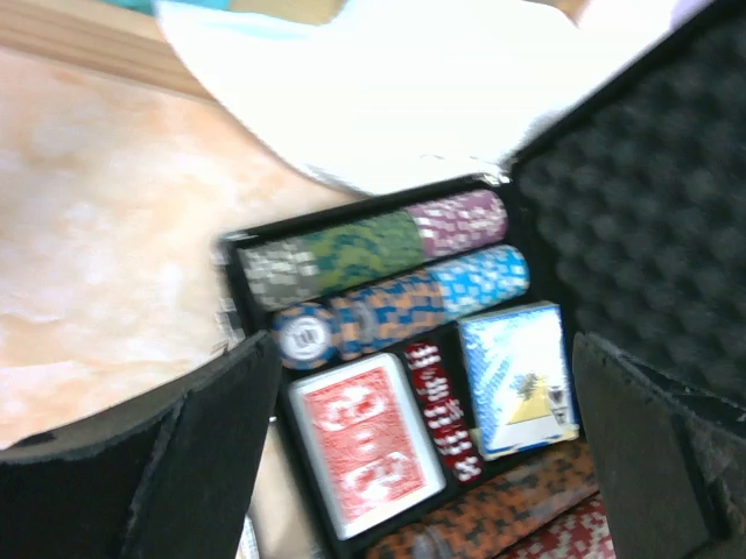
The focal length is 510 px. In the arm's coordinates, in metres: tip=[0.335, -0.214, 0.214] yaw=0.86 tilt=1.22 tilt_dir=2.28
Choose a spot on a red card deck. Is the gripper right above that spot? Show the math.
Red card deck: at (373, 460)
Spot straight below the gripper: (313, 393)
Error right in the image ≈ 0.038 m
Error up in the image ≈ -0.038 m
Image right, in the arm's axes = (cos(yaw), sin(yaw)) = (cos(0.86), sin(0.86)) = (0.652, 0.758)
Image up, in the arm's axes = (-sin(yaw), cos(yaw)) = (-0.758, 0.652)
Move = error right * image right + error up * image up = 0.038 * (0.652, 0.758) + (-0.038) * (-0.758, 0.652) = (0.054, 0.004) m
Target = tip + move = (0.335, -0.214) + (0.054, 0.004) = (0.389, -0.210) m
Distance to move = sqrt(0.054^2 + 0.004^2) = 0.054 m
Lined up (within 0.02 m)? 0.054 >= 0.02, so no
